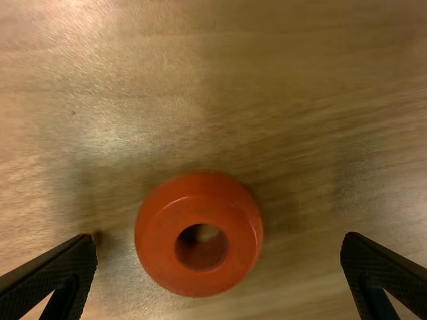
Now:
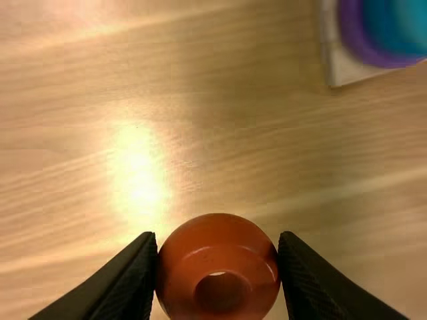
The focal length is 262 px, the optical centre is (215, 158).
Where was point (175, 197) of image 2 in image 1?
hidden
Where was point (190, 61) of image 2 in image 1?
out of view
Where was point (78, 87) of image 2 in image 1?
out of view
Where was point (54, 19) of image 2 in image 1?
out of view
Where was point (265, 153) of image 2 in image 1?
[345, 169]
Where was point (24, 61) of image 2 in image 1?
out of view
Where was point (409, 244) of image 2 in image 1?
out of view
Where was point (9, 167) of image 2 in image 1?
out of view
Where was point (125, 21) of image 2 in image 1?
out of view
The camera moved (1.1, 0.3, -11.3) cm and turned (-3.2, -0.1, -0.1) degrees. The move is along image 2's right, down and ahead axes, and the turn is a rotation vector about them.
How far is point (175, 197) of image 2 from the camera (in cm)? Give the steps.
Same point in image 1: hidden, so can't triangulate
Depth ≈ 21.9 cm
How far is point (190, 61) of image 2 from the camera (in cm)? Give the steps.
Same point in image 1: out of view, so can't triangulate
Depth ≈ 18.9 cm
